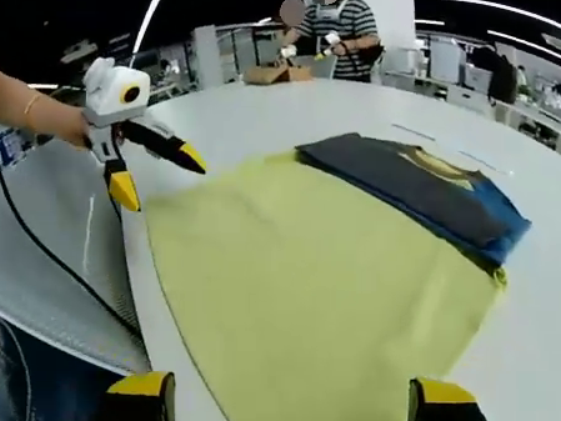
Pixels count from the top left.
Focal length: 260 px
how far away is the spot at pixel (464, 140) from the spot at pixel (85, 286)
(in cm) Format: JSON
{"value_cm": 70.2}
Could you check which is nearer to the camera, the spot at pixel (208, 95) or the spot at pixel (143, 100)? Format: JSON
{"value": "spot at pixel (143, 100)"}
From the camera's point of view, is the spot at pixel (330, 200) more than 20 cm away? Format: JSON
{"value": true}
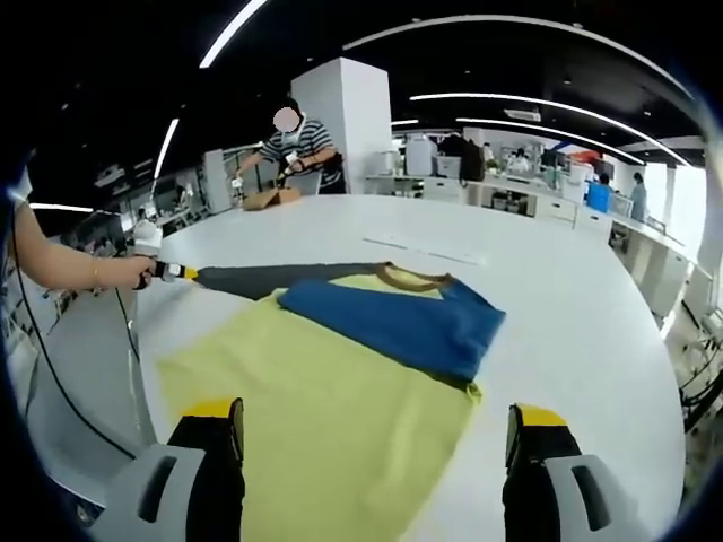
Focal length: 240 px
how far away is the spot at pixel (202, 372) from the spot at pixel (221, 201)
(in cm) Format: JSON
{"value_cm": 628.9}
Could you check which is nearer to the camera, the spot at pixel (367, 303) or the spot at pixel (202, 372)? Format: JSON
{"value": "spot at pixel (202, 372)"}
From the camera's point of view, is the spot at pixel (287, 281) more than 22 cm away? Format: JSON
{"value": true}
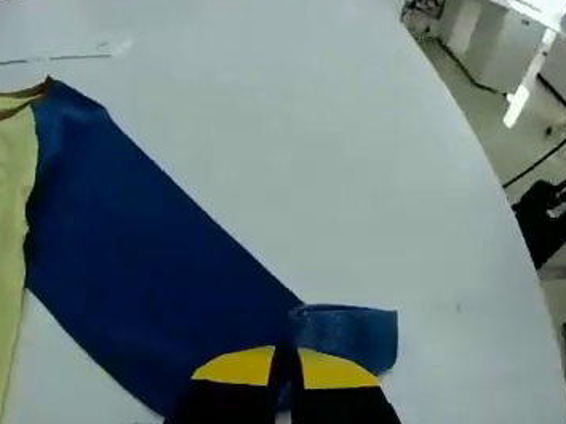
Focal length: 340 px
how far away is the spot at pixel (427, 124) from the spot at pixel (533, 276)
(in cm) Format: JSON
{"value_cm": 17.9}
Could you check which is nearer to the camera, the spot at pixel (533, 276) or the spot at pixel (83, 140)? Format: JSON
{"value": "spot at pixel (533, 276)"}
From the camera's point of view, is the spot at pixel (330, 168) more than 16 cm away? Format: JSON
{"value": true}
